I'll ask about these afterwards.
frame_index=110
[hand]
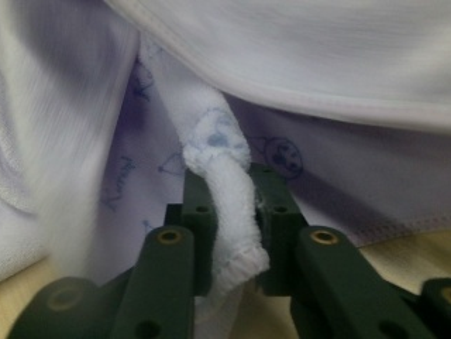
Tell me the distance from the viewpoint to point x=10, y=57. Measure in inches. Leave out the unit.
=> 5.5
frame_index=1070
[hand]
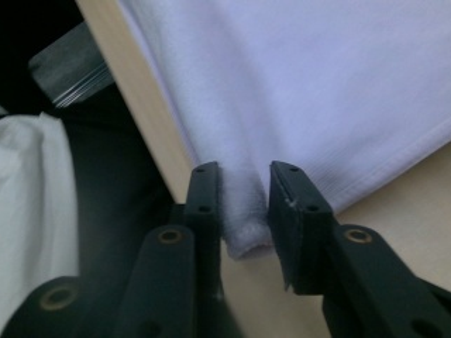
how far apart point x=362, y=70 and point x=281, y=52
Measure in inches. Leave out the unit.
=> 1.9
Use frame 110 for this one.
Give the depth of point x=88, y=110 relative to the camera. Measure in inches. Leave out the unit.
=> 5.8
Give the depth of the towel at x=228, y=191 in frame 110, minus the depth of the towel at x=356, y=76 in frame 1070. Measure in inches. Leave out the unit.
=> -2.9
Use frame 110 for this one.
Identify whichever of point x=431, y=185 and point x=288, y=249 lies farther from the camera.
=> point x=431, y=185
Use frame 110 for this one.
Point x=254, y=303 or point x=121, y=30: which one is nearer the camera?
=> point x=254, y=303
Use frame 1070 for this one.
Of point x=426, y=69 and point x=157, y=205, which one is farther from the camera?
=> point x=157, y=205
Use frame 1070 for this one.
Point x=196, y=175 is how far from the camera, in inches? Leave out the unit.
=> 4.0
